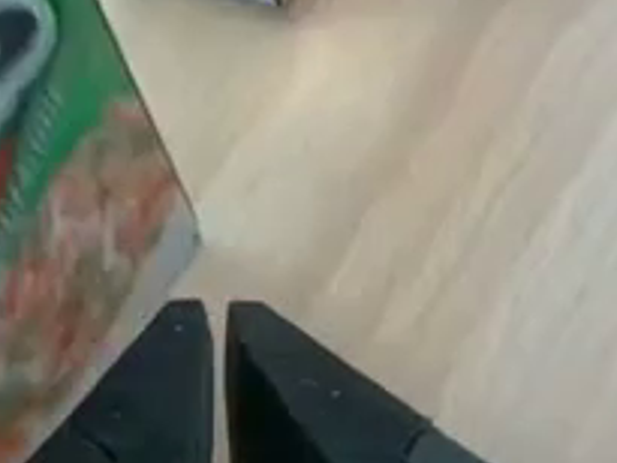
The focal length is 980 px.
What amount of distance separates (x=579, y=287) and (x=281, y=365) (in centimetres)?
7.0

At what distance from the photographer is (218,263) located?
0.504 feet

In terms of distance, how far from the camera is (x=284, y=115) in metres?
0.17

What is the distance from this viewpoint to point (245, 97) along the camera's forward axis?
16.7 cm

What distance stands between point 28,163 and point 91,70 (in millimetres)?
14

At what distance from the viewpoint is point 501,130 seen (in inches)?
6.26

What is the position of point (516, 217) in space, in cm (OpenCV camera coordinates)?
(3.0, -0.2, 15.2)

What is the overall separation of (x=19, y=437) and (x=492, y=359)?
0.215 ft

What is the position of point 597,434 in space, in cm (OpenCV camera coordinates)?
(3.6, 2.6, 13.7)

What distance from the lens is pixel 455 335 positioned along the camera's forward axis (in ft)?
0.48

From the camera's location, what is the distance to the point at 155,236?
0.464 feet

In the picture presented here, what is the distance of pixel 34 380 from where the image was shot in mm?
123

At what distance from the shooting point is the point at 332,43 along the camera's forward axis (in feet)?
0.56

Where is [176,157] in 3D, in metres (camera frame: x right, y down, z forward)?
(-0.023, -0.012, 0.163)

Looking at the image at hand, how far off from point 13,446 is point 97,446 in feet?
0.19

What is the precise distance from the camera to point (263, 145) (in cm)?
16.3

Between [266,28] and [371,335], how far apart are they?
0.195 ft
